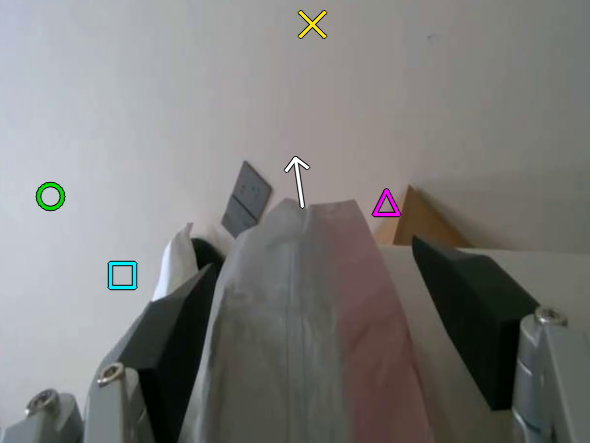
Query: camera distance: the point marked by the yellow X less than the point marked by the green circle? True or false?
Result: True
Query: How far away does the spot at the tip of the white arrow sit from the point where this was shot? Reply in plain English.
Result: Somewhere near 72.9 centimeters.
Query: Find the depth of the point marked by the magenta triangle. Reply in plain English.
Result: Its depth is about 66.9 centimeters.
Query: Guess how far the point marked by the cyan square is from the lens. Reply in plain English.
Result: 120.9 centimeters, roughly.
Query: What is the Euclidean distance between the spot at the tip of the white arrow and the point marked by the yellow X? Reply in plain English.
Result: The distance is about 21.8 centimeters.
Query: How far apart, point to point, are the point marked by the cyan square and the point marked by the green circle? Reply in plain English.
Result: Approximately 37.8 centimeters.
